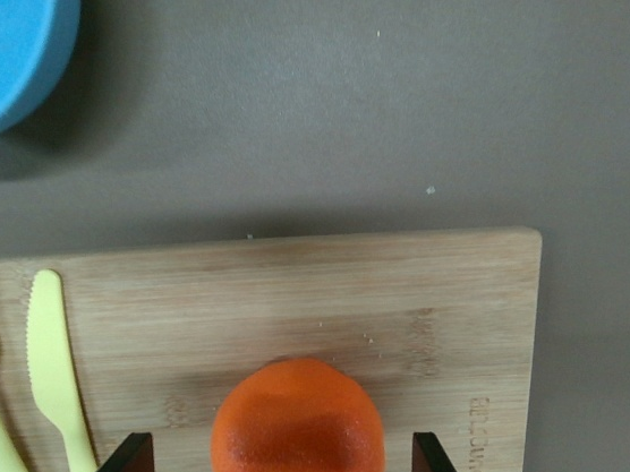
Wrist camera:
gripper to the bamboo cutting board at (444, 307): go left or go right?
A) left
B) right
-> B) right
Would the gripper still be short of the bamboo cutting board after advancing 0.8 in in the direction it points?
A) No
B) Yes
-> B) Yes
Along the viewing direction, how far away is the small round bright orange?
A) 30.1 in
B) 14.1 in
C) 6.6 in
D) 3.1 in
-> C) 6.6 in
Point the gripper at the bamboo cutting board: going by the camera picture, up or down?
A) down
B) up
-> B) up
